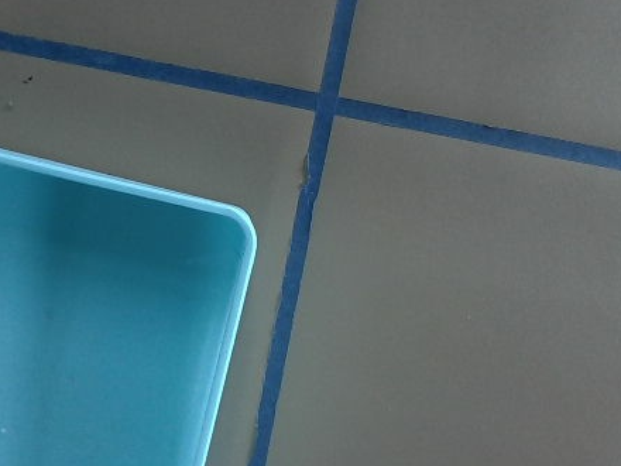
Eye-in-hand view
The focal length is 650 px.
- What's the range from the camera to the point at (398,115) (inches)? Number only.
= 14.0
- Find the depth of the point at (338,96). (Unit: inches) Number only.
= 14.0
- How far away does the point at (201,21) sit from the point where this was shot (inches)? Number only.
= 13.8
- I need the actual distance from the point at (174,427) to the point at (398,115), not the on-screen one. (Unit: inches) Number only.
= 8.5
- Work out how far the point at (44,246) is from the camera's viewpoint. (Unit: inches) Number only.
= 14.2
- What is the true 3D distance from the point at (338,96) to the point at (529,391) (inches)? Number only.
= 7.8
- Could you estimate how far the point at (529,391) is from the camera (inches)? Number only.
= 14.7
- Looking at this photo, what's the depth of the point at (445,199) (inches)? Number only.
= 14.2
